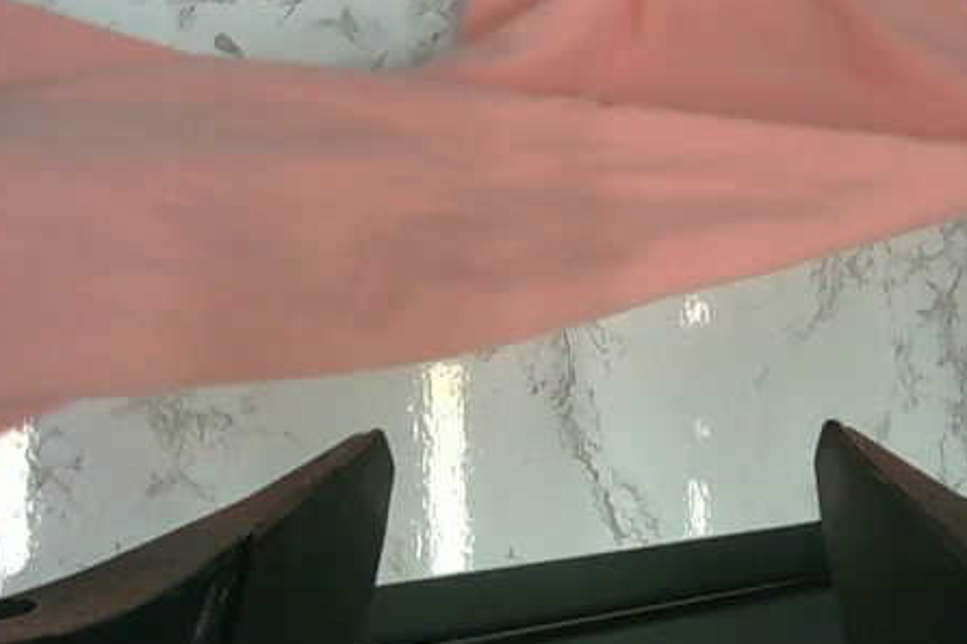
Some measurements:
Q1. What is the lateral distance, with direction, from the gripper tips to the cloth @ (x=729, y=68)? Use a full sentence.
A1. To be in line with the cloth @ (x=729, y=68), the fingertips should slide 6.3 cm right.

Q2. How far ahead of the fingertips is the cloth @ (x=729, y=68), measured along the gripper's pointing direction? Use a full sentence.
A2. Projected onto the approach axis, the distance from the fingertips to the cloth @ (x=729, y=68) comes to 29.9 cm.

